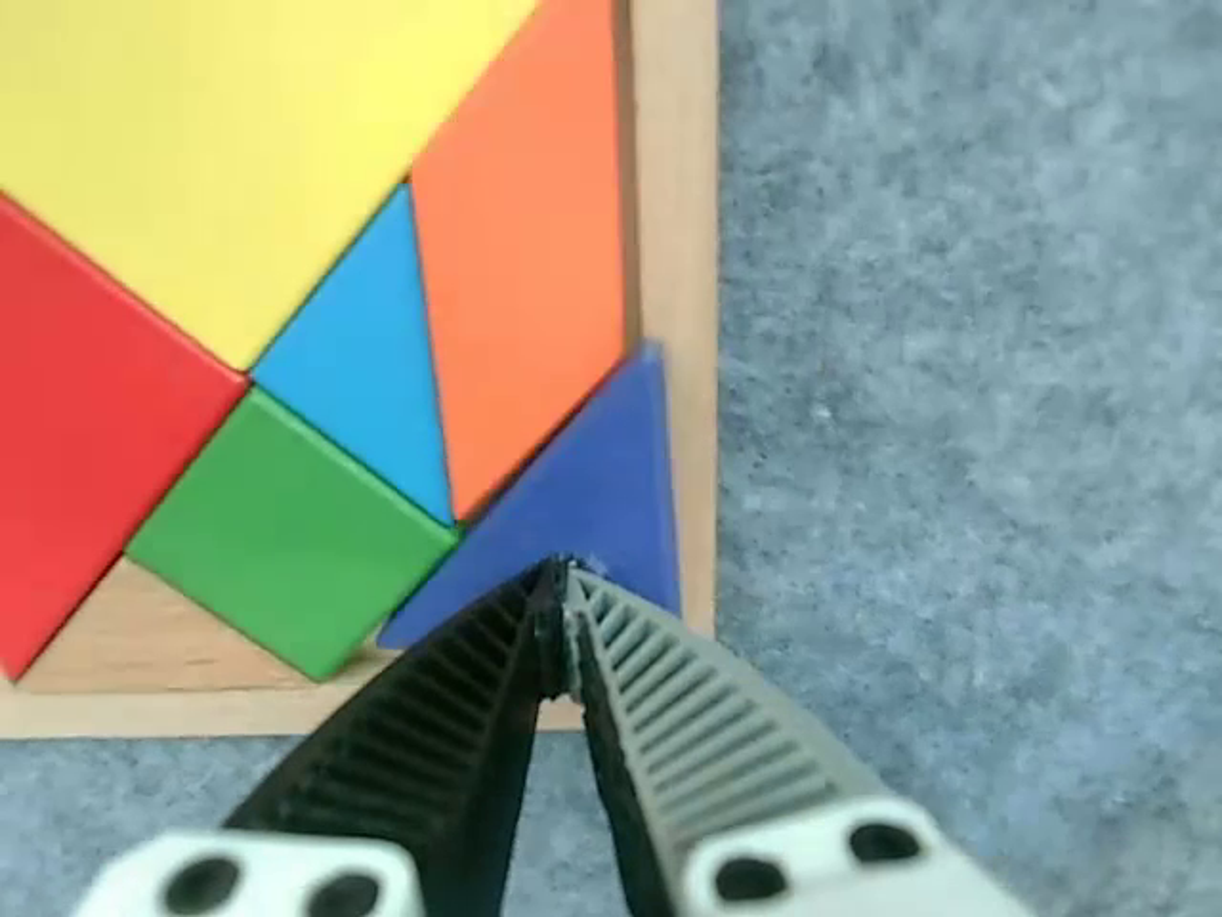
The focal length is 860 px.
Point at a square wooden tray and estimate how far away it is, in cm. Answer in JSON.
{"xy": [673, 172], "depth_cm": 10.4}
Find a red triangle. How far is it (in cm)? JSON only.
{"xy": [79, 421], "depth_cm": 11.7}
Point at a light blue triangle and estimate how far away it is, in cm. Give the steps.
Position in the image: (361, 375)
Opposite edges: (255, 378), (431, 354)
Size in the image = sqrt((431 - 255)^2 + (378 - 354)^2) = 178 px
Physical size ≈ 2.3 cm
Depth = focal length * physical size / size in the image = 860 * 2.3 / 178 = 11.1 cm
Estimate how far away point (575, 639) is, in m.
0.117
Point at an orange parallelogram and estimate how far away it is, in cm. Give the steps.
Position in the image: (526, 251)
Opposite edges: (513, 40), (525, 458)
Size in the image = sqrt((525 - 513)^2 + (458 - 40)^2) = 418 px
Physical size ≈ 5.2 cm
Depth = focal length * physical size / size in the image = 860 * 5.2 / 418 = 10.7 cm
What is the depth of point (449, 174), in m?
0.104
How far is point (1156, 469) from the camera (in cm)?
12.7
